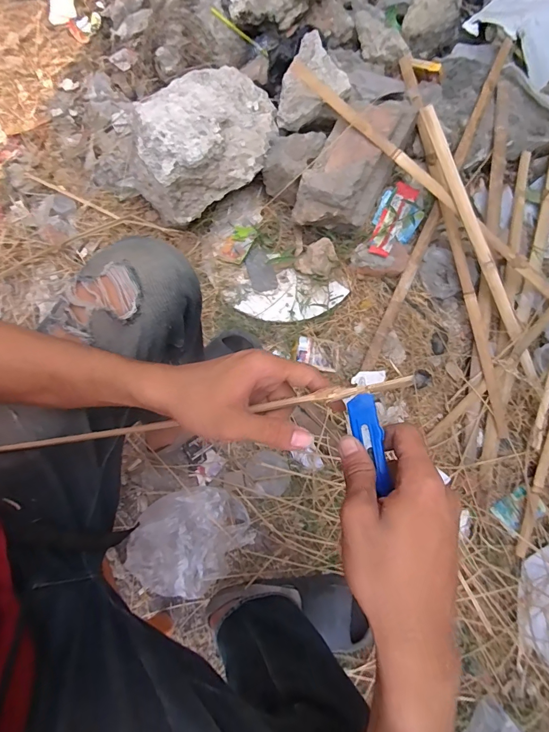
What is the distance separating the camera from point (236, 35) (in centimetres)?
95.9

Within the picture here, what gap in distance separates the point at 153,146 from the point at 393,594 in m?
0.82

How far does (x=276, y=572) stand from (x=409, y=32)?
4.282ft

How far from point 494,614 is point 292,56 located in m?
1.23

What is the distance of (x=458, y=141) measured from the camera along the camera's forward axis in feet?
3.01

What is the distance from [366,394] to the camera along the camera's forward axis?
0.30 meters

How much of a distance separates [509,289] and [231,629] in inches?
34.82

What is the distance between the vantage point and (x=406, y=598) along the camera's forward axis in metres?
0.23

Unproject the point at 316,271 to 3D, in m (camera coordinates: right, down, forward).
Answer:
(0.096, -0.219, 0.888)

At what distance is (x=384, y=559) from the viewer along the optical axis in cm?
23.4

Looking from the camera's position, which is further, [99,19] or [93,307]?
[99,19]

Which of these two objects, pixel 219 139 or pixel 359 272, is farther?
pixel 359 272

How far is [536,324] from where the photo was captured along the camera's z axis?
0.81m

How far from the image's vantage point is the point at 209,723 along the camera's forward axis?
0.32m

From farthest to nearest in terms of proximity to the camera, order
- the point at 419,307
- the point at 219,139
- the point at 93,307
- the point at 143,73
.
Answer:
the point at 143,73
the point at 419,307
the point at 219,139
the point at 93,307

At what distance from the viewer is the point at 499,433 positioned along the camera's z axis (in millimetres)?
775

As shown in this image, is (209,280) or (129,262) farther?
(209,280)

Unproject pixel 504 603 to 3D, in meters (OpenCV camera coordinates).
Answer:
(0.427, 0.439, 0.713)

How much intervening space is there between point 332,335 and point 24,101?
98.9cm

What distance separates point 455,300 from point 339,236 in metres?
0.31

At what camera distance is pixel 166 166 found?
745 mm

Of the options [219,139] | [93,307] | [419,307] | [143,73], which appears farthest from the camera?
[143,73]

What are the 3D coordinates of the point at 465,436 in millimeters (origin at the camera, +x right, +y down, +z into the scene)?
(397, 146, 799)
